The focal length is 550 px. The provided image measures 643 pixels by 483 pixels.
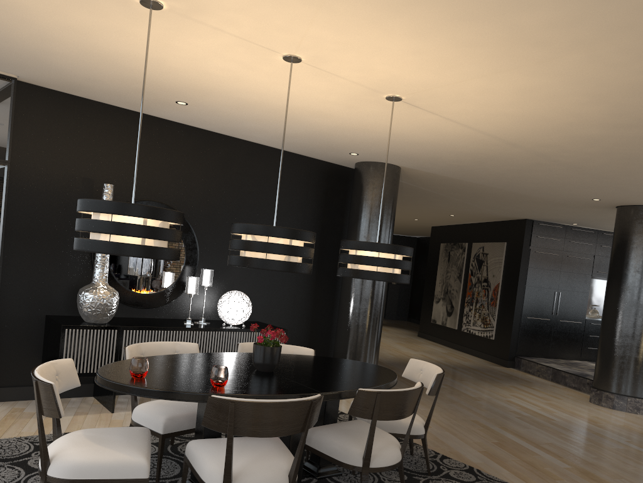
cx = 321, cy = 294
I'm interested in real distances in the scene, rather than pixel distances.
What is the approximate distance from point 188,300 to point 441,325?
8056 millimetres

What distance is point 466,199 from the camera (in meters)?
8.49

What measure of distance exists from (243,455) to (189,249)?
3217mm

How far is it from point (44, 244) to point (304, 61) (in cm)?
292

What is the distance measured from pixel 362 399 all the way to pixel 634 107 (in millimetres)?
2620

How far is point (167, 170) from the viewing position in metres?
5.50

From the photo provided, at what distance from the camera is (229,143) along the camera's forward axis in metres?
5.89

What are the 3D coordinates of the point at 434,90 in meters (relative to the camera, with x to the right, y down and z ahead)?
(0.77, -1.38, 3.75)

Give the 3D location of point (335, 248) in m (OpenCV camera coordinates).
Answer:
(0.18, -0.58, 6.93)

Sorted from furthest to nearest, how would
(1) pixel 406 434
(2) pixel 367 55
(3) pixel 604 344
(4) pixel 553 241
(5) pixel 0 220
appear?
1. (4) pixel 553 241
2. (3) pixel 604 344
3. (5) pixel 0 220
4. (1) pixel 406 434
5. (2) pixel 367 55

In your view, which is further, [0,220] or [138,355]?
[0,220]

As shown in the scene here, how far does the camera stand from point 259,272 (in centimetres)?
629

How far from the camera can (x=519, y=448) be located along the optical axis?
514 centimetres

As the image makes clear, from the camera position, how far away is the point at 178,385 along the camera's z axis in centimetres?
293

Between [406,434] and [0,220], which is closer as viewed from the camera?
[406,434]

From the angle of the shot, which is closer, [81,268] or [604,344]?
[81,268]

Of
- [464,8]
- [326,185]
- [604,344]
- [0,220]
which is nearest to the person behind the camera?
[464,8]

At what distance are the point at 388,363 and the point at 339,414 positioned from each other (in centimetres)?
372

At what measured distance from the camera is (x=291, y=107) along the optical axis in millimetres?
4535

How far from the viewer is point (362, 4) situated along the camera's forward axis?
2650 millimetres

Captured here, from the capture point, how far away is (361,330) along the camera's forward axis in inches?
256

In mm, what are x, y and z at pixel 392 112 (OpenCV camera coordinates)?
(514, -1310, 4002)

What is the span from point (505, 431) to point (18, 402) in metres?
4.65
